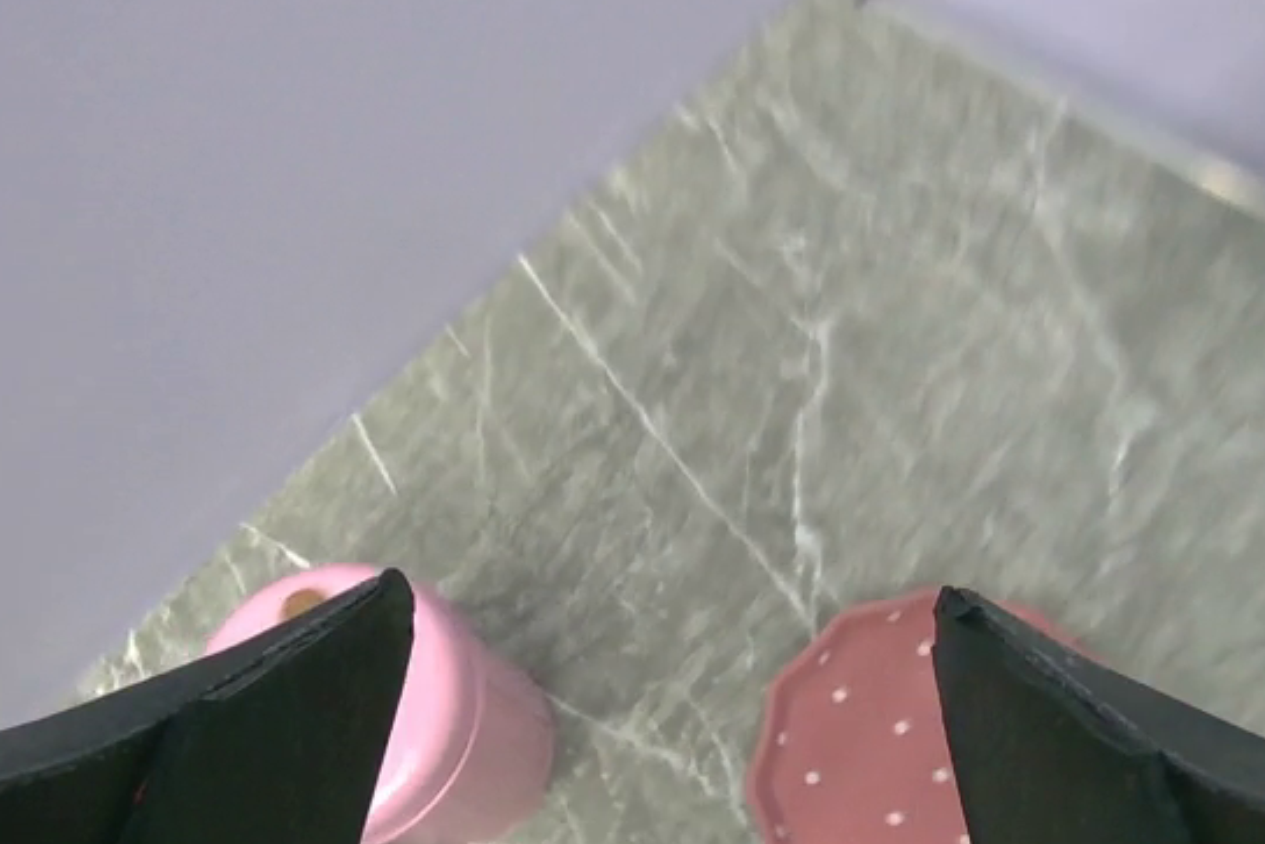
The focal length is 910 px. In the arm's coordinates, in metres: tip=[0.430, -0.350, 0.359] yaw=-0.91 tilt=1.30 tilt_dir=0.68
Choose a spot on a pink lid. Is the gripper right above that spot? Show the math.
Pink lid: at (426, 742)
Where the gripper would land: (744, 807)
Offset right in the picture: about -0.109 m
Offset up in the picture: about 0.006 m
Picture right, in the arm's axes = (cos(yaw), sin(yaw)) = (cos(-0.91), sin(-0.91)) = (0.614, -0.790)
Picture up, in the arm's axes = (-sin(yaw), cos(yaw)) = (0.790, 0.614)
Move = offset right * picture right + offset up * picture up = -0.109 * (0.614, -0.790) + 0.006 * (0.790, 0.614) = (-0.062, 0.090) m
New position = tip + move = (0.430, -0.350) + (-0.062, 0.090) = (0.368, -0.260) m
Distance to move = sqrt((-0.062)^2 + 0.090^2) = 0.109 m
Lined up (within 0.02 m)? 0.109 >= 0.02, so no
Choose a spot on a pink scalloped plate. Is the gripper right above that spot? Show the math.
Pink scalloped plate: at (856, 807)
Where the gripper would land: (744, 807)
Offset right in the picture: about 0.056 m
Offset up in the picture: about -0.002 m
Picture right, in the arm's axes = (cos(yaw), sin(yaw)) = (cos(-0.91), sin(-0.91)) = (0.614, -0.790)
Picture up, in the arm's axes = (-sin(yaw), cos(yaw)) = (0.790, 0.614)
Move = offset right * picture right + offset up * picture up = 0.056 * (0.614, -0.790) + (-0.002) * (0.790, 0.614) = (0.033, -0.045) m
New position = tip + move = (0.430, -0.350) + (0.033, -0.045) = (0.463, -0.395) m
Distance to move = sqrt(0.033^2 + (-0.045)^2) = 0.056 m
Lined up (within 0.02 m)? 0.056 >= 0.02, so no
